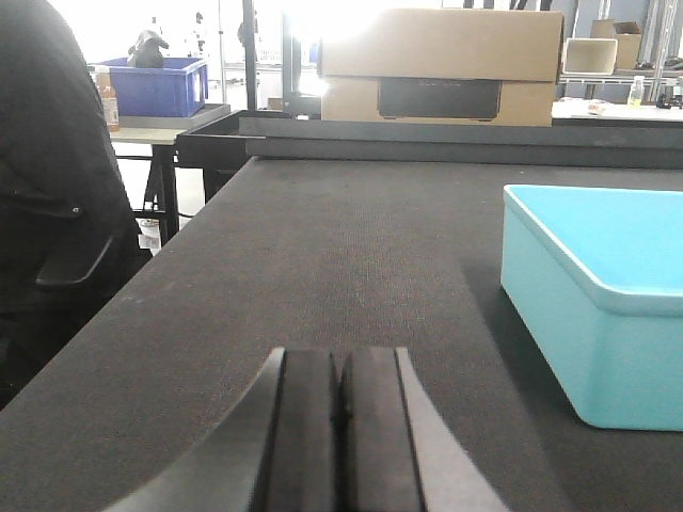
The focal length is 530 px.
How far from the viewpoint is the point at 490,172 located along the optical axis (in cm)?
100.7

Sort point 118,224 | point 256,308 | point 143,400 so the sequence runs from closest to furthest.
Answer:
point 143,400, point 256,308, point 118,224

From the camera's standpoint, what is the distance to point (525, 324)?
17.86 inches

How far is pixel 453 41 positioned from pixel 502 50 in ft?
0.33

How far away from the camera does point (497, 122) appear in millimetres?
1101

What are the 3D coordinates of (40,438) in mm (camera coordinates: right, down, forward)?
(-173, 124, 318)

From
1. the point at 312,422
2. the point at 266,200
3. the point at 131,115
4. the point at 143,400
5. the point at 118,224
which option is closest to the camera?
the point at 312,422

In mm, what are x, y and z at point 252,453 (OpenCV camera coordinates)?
(-11, 32, 76)

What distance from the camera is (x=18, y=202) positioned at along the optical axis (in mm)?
890

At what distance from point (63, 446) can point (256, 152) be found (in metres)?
0.88

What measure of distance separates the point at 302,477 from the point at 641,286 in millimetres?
557

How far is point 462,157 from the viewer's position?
109.1 cm

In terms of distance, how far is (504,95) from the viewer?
108.5 cm

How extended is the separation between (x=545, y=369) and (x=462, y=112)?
0.80 m

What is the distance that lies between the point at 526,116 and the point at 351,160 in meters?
0.37

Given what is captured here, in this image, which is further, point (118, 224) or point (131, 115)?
point (131, 115)

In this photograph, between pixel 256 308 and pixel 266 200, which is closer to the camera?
pixel 256 308

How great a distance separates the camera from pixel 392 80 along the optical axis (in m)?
1.09

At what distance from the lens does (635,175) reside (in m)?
1.00

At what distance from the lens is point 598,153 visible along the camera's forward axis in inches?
42.03

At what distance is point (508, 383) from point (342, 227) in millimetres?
357

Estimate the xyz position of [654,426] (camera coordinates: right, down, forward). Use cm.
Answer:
(20.3, 12.1, 33.1)
